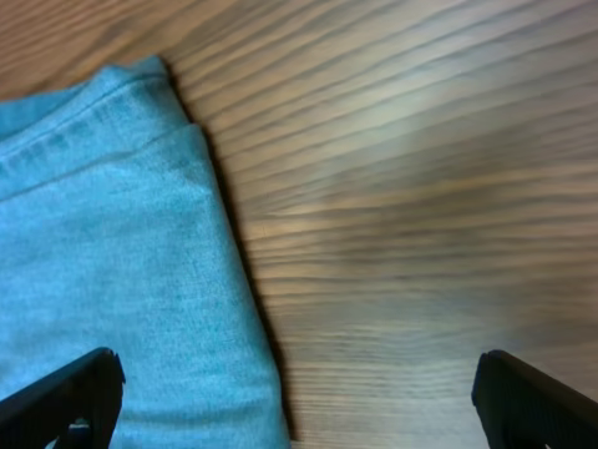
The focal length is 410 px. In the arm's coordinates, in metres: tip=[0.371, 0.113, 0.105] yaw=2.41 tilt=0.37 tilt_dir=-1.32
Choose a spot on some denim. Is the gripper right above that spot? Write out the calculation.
Denim: at (70, 253)
Going straight down, the gripper lands at: (369, 243)
Error right in the picture ≈ -0.184 m
Error up in the picture ≈ -0.020 m
Picture right, in the arm's axes = (cos(yaw), sin(yaw)) = (cos(2.41), sin(2.41)) = (-0.744, 0.668)
Picture up, in the arm's axes = (-sin(yaw), cos(yaw)) = (-0.668, -0.744)
Move = error right × picture right + error up × picture up = -0.184 × (-0.744, 0.668) + (-0.020) × (-0.668, -0.744) = (0.150, -0.108) m
Target = tip + move = (0.371, 0.113) + (0.150, -0.108) = (0.521, 0.005) m
Length of the move = √(0.150² + (-0.108)²) = 0.185 m
Lined up (within 0.02 m)? 0.185 ≥ 0.02, so no
